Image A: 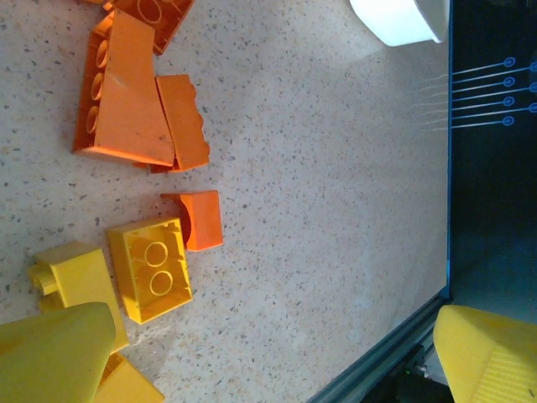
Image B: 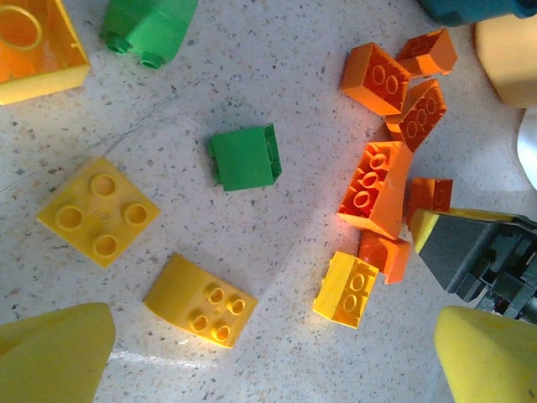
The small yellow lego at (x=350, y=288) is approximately 3.7 cm in width.
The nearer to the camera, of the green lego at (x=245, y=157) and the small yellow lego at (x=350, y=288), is the green lego.
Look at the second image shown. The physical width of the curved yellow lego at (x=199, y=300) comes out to 3.1 cm.
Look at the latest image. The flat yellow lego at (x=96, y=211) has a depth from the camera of 12.2 cm.
